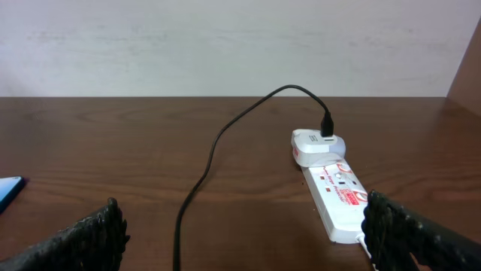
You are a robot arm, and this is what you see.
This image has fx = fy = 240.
Q: How far the fingers are from the phone in inches?
A: 15.3
